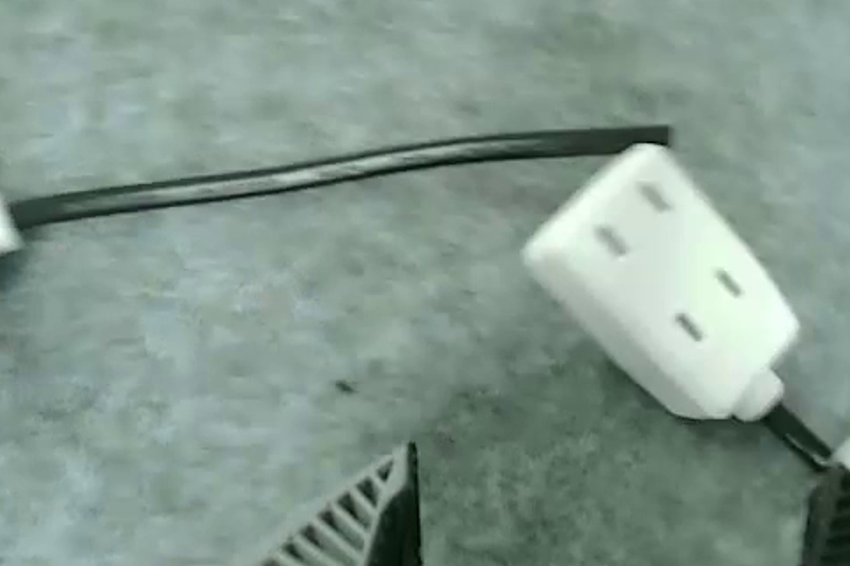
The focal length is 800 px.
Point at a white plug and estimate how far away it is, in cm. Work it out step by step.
Location: (644, 264)
Opposite edges: (579, 191), (778, 399)
Size in the image = √((778 - 579)² + (399 - 191)²) = 288 px
Actual size ≈ 5.4 cm
Distance from the camera = focal length × actual size / size in the image = 800 × 5.4 / 288 = 15.0 cm
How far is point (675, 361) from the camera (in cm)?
14.8
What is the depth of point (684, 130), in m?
0.180
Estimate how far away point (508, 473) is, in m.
0.159
